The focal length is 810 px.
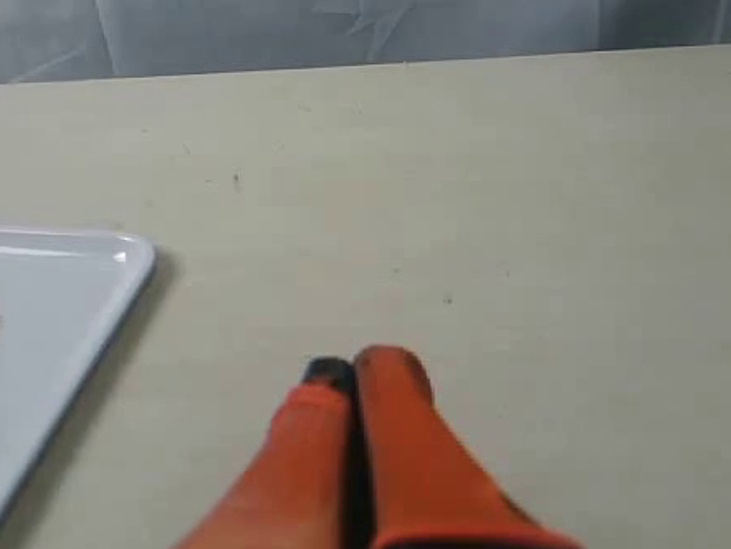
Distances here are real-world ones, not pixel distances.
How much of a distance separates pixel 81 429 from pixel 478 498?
321mm

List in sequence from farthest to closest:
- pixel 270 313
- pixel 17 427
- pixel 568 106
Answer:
1. pixel 568 106
2. pixel 270 313
3. pixel 17 427

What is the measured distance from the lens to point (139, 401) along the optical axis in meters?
0.380

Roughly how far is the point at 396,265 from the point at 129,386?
6.03 inches

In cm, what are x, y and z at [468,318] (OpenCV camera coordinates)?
(5.2, 2.2, 41.4)

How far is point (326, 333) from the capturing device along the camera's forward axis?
1.344 feet

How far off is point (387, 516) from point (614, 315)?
354mm

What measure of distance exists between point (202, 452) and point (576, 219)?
253 mm

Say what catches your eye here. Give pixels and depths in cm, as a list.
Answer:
- tray (70, 333): 41.8 cm

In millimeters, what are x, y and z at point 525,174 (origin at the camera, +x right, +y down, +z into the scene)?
(102, -64, 521)

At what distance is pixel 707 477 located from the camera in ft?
1.101

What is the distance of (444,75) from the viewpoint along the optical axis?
64.9 centimetres

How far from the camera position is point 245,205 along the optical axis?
507 mm

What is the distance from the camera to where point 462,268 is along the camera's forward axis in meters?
0.447

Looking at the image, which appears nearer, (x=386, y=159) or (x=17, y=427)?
(x=17, y=427)

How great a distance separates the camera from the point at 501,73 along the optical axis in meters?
0.647

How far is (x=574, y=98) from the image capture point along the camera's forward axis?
0.603 m

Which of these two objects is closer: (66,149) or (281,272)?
(281,272)
